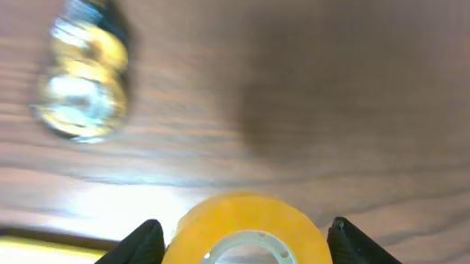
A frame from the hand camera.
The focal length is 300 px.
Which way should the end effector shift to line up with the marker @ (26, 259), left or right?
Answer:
Left, I think.
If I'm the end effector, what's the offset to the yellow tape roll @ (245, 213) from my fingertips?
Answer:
Move the gripper 1 mm to the right, 17 mm up and 7 mm back.
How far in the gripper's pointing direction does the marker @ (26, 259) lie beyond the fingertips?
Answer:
The marker @ (26, 259): 47 mm.
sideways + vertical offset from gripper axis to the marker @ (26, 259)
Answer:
To line the gripper up with the marker @ (26, 259) in its own frame, it should move 120 mm to the left and 60 mm down.
